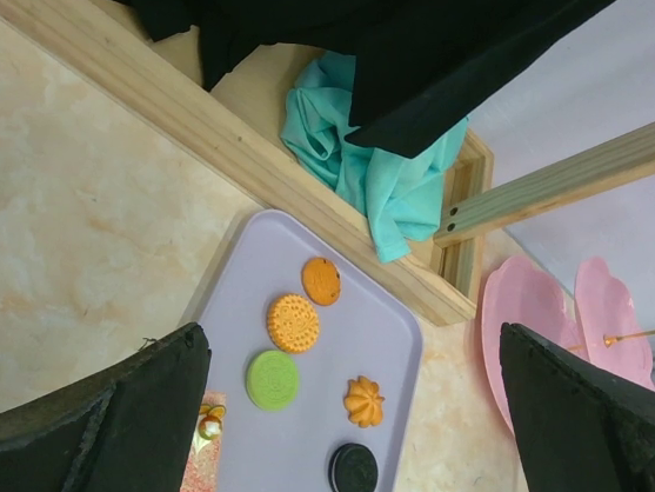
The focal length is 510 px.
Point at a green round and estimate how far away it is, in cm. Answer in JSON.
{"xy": [273, 374], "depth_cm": 39.0}
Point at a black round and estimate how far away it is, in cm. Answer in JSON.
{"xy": [353, 470], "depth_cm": 41.2}
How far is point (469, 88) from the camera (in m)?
0.312
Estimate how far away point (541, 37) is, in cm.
27.4
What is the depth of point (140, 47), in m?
0.335
